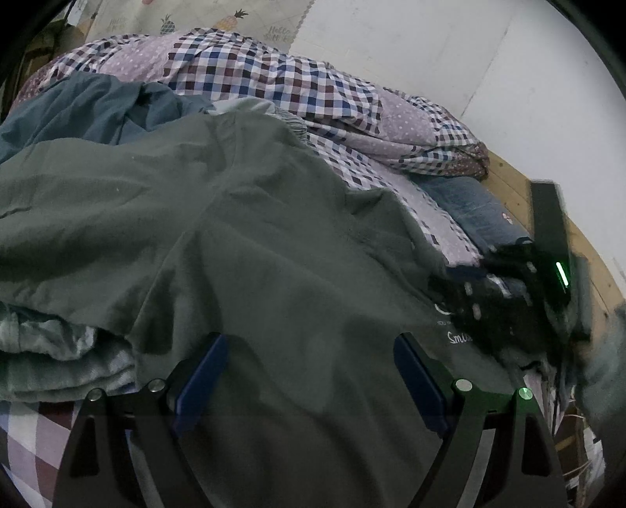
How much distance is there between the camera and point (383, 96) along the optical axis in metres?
0.620

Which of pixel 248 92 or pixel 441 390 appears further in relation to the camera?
pixel 248 92

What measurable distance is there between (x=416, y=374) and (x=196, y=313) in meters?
0.099

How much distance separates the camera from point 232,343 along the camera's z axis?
11.4cm

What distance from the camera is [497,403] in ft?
0.177

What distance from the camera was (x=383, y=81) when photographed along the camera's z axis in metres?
0.883

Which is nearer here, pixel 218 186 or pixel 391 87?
pixel 218 186

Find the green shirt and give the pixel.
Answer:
(243, 242)

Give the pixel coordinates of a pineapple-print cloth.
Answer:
(187, 15)

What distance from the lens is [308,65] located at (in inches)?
19.99

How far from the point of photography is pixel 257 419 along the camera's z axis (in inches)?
3.93

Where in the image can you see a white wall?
(469, 58)

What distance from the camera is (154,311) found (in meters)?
0.092

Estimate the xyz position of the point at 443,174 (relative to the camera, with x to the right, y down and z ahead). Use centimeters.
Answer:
(56.1, -40.2, 83.6)

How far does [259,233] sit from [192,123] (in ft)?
0.470

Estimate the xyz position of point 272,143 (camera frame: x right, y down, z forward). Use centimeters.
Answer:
(-3.4, -12.1, 20.6)

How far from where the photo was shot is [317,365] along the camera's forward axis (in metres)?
0.128

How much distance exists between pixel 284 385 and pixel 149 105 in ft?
1.030

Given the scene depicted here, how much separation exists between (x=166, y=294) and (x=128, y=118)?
217mm

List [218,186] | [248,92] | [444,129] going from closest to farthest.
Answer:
[218,186], [248,92], [444,129]
